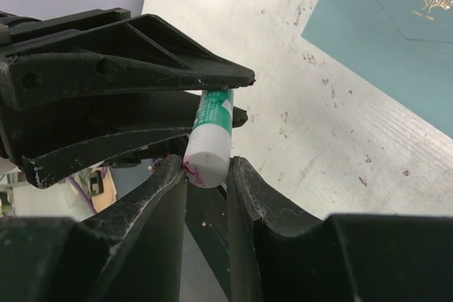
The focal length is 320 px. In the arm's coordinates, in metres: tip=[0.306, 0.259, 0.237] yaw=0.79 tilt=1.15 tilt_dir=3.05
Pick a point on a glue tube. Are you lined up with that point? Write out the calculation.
Glue tube: pixel (207, 154)
Spot straight below the gripper: (421, 129)
Gap right in the image: about 0.013 m (measured parallel to the ground, though from here the point appears left of the landing spot)
Gap up in the image: about 0.006 m (measured parallel to the ground, though from here the point appears below the landing spot)
Image right, in the arm's axes = (cos(yaw), sin(yaw)) = (cos(0.79), sin(0.79)) = (0.704, 0.710)
Image up, in the arm's axes = (-sin(yaw), cos(yaw)) = (-0.710, 0.704)
Move = gap right * image right + gap up * image up = 0.013 * (0.704, 0.710) + 0.006 * (-0.710, 0.704) = (0.005, 0.013) m
Goal = tip + move = (0.306, 0.259) + (0.005, 0.013) = (0.311, 0.272) m
Length of the move = sqrt(0.005^2 + 0.013^2) = 0.014 m
Lined up (within 0.02 m)? 0.014 < 0.02, so yes
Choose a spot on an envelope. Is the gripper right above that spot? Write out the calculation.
Envelope: pixel (422, 26)
Spot straight below the gripper: (421, 129)
Gap right in the image: about -0.003 m
Gap up in the image: about 0.090 m
Image right, in the arm's axes = (cos(yaw), sin(yaw)) = (cos(0.79), sin(0.79)) = (0.704, 0.710)
Image up, in the arm's axes = (-sin(yaw), cos(yaw)) = (-0.710, 0.704)
Move = gap right * image right + gap up * image up = -0.003 * (0.704, 0.710) + 0.090 * (-0.710, 0.704) = (-0.066, 0.061) m
Goal = tip + move = (0.306, 0.259) + (-0.066, 0.061) = (0.240, 0.320) m
Length of the move = sqrt((-0.066)^2 + 0.061^2) = 0.090 m
Lined up (within 0.02 m)? 0.090 >= 0.02, so no
